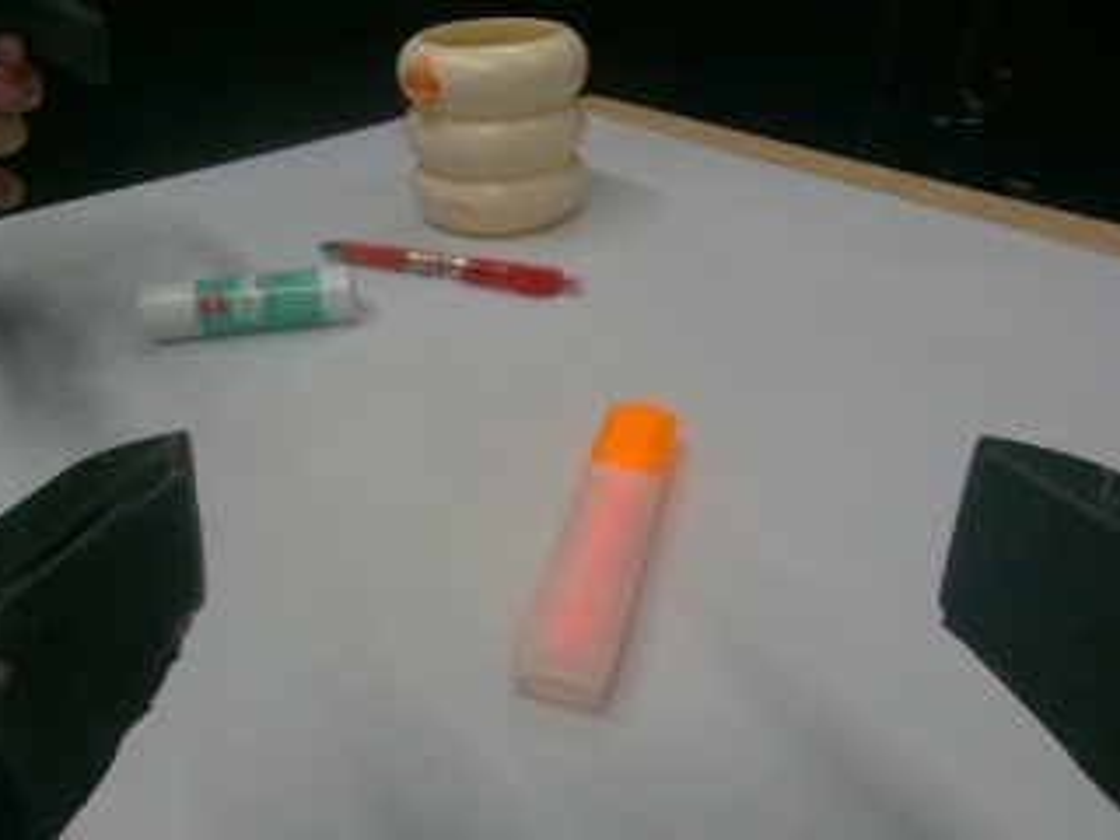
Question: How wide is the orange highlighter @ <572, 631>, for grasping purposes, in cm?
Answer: 2.5 cm

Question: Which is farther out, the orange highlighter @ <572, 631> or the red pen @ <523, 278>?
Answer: the red pen

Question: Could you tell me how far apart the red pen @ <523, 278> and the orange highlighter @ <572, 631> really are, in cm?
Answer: 21.4 cm

